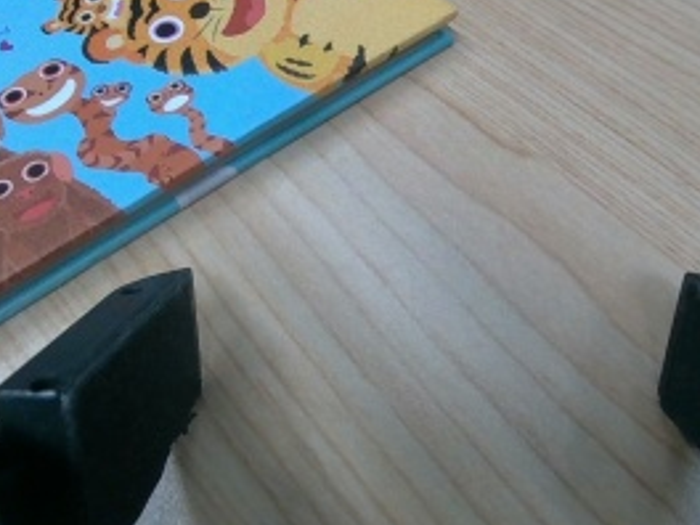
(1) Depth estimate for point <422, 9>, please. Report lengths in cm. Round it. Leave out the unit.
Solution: 13
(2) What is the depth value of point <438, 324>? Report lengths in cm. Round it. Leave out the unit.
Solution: 11
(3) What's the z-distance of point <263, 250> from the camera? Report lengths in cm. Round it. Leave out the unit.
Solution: 12
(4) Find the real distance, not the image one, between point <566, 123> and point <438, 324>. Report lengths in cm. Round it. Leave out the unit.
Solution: 6
